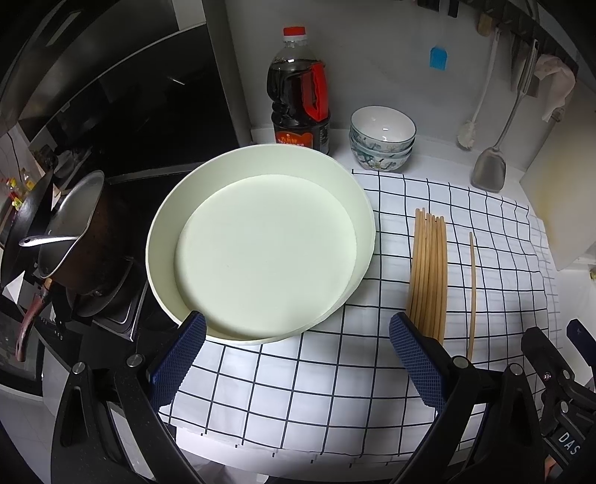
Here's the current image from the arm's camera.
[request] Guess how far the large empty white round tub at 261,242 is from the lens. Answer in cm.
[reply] About 30.6 cm from the camera.
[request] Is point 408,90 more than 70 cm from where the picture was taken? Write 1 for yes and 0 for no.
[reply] 0
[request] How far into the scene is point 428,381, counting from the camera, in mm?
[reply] Depth: 64 mm.
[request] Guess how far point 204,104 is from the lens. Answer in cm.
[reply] Close to 31.4 cm.
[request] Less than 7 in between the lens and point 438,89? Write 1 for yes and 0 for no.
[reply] 0
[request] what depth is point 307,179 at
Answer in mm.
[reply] That's 353 mm.
